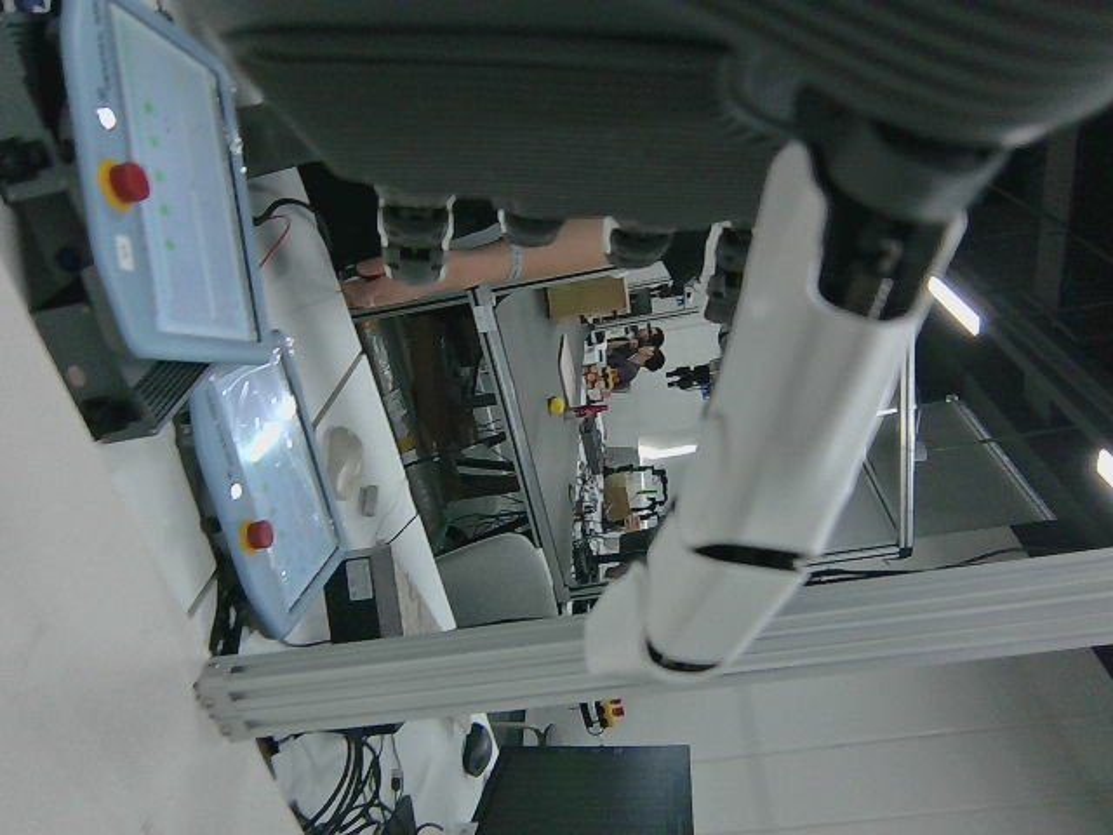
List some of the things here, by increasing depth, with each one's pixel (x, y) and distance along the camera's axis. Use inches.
white computer mouse: [345, 449]; 44.0 in
black computer mouse: [479, 745]; 59.5 in
gray chair: [499, 578]; 67.0 in

